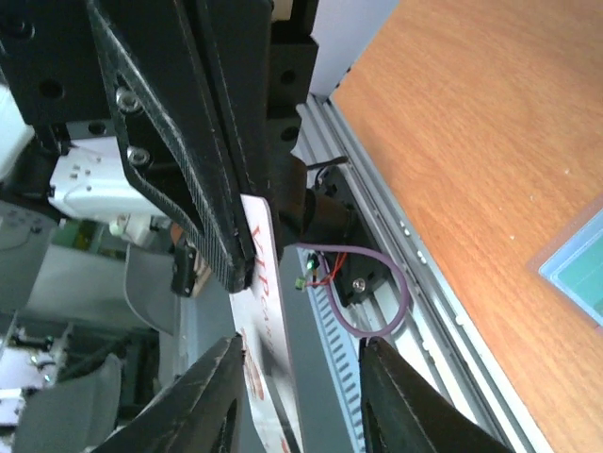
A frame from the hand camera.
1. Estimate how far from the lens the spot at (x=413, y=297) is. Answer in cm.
The spot at (x=413, y=297) sits about 35.2 cm away.
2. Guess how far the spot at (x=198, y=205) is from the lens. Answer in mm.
Approximately 88 mm.
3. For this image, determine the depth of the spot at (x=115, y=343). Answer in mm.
About 3141 mm from the camera.
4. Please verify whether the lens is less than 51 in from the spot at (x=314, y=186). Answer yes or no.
yes
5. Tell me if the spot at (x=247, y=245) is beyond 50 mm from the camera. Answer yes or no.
yes
